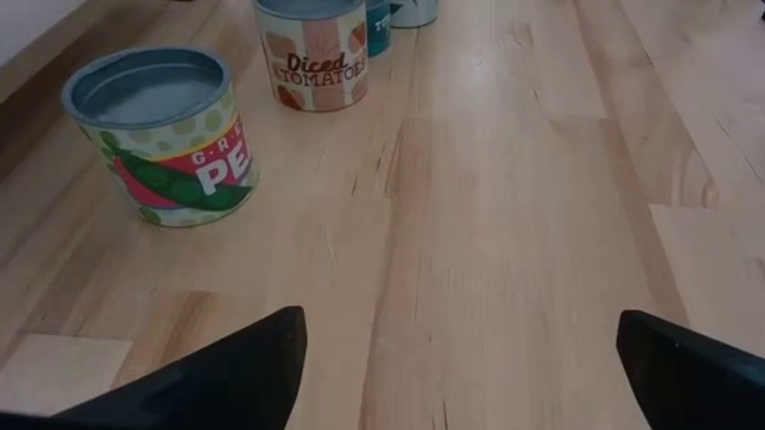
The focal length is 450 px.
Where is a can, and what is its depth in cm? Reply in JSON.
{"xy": [147, 98], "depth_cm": 19.9}
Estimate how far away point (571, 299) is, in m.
0.207
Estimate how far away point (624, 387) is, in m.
0.181
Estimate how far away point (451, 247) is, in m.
0.221
